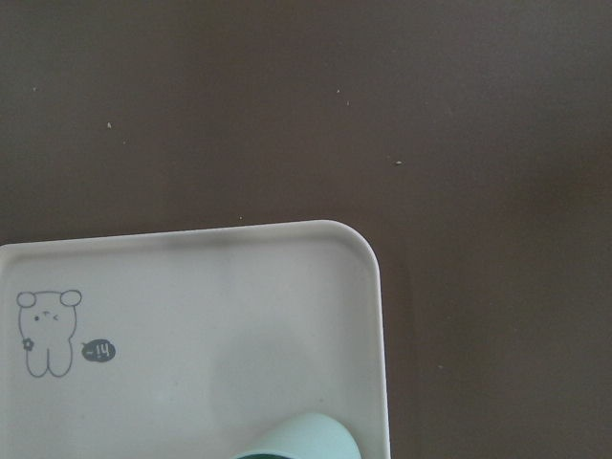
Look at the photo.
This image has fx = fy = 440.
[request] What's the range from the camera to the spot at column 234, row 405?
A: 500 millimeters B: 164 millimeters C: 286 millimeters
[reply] C
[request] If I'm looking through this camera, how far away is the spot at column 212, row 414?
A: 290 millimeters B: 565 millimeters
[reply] A
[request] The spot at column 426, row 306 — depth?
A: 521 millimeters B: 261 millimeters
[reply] B
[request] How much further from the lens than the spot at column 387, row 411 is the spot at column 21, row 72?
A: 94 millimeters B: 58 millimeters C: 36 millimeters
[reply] A
